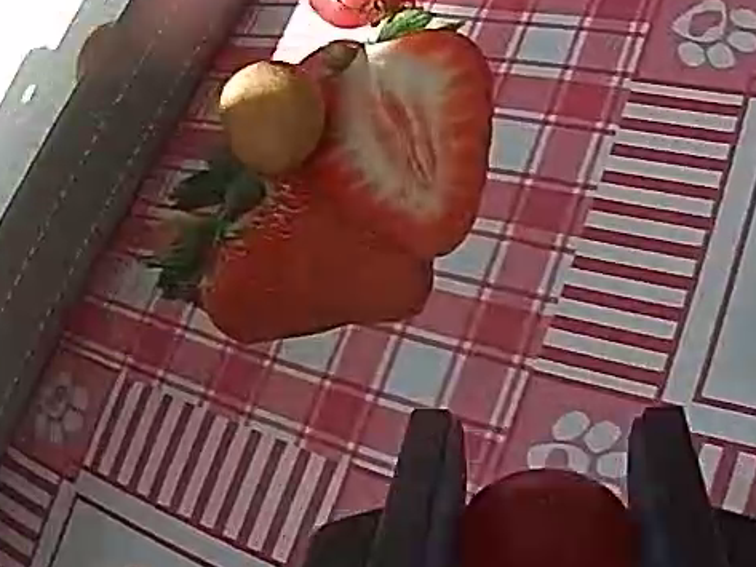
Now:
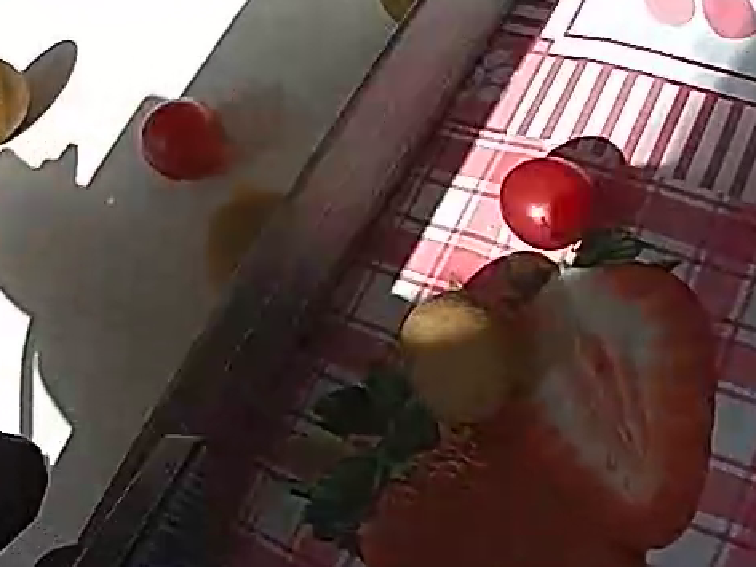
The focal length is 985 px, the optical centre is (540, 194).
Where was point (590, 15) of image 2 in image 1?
out of view
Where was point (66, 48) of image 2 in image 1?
out of view
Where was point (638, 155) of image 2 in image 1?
out of view
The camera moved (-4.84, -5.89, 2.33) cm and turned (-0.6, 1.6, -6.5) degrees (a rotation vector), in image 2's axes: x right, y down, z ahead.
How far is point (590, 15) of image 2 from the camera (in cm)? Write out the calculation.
In image 1: out of view, so can't triangulate
Depth by eye ≈ 24.1 cm
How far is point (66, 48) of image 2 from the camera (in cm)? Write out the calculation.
In image 1: out of view, so can't triangulate
Depth by eye ≈ 27.7 cm
